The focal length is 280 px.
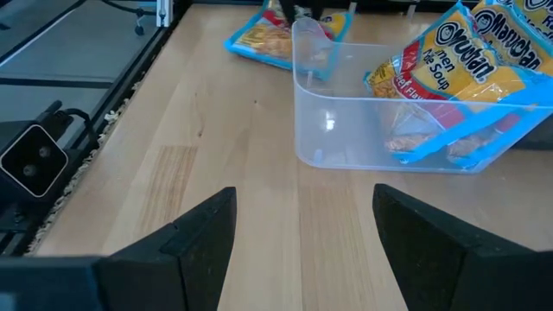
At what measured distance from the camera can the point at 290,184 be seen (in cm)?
24.3

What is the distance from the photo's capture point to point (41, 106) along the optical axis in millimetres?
1566

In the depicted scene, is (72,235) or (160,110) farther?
(160,110)

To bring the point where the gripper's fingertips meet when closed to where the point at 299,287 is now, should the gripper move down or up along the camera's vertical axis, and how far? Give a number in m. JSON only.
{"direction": "down", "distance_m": 0.069}

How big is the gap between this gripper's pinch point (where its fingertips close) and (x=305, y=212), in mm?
119

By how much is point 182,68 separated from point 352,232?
0.296m

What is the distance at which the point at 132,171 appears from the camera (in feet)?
0.813

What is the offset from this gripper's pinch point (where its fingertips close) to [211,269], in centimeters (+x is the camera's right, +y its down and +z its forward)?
(-2.9, 1.4, -3.1)

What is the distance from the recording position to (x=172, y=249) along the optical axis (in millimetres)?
62

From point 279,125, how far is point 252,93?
0.065m

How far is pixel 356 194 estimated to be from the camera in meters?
0.237

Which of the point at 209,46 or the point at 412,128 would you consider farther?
the point at 209,46

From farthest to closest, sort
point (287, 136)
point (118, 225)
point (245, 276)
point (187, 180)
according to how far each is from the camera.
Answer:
point (287, 136) > point (187, 180) > point (118, 225) > point (245, 276)

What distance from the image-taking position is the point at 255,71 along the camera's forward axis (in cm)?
36.9

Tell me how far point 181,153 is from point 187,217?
19.7 cm

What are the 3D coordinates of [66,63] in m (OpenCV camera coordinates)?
(-1.424, -0.620, 1.879)

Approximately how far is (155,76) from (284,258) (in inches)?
11.19

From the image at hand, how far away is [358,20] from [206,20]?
0.265 m

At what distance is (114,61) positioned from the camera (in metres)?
1.911

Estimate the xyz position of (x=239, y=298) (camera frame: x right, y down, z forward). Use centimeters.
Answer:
(-2.3, 9.2, 17.8)

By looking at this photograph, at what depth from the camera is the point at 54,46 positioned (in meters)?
2.046

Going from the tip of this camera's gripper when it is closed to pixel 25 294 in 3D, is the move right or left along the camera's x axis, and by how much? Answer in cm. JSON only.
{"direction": "left", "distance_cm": 4.2}

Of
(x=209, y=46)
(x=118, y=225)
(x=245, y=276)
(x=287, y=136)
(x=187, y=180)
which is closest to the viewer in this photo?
(x=245, y=276)

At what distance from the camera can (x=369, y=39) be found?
44.1 cm

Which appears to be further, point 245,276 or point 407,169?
point 407,169

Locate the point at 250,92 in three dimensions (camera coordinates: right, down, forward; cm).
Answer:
(-3.2, -7.6, 33.7)

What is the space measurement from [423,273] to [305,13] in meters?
0.374
